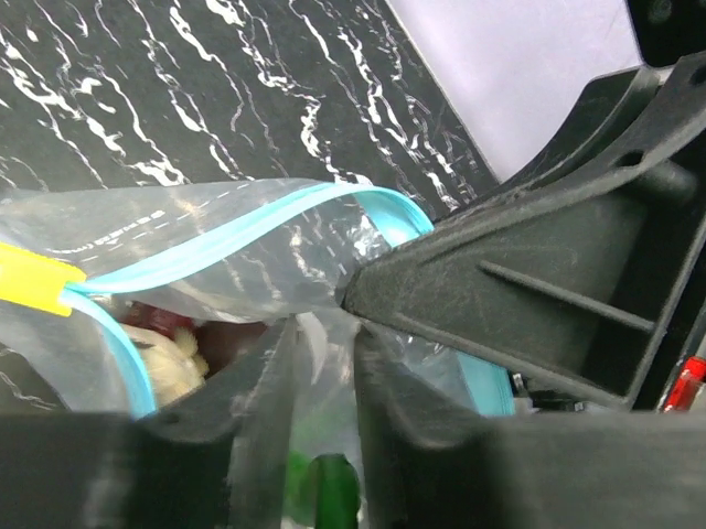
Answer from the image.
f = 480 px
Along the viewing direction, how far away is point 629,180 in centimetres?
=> 12.3 centimeters
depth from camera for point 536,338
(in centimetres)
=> 13.3 centimeters
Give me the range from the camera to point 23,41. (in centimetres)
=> 32.7 centimeters
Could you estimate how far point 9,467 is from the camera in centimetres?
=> 3.6 centimeters
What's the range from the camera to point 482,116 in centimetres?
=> 66.3 centimeters
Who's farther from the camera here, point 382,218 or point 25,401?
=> point 25,401
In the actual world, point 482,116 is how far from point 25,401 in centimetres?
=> 61.0 centimeters
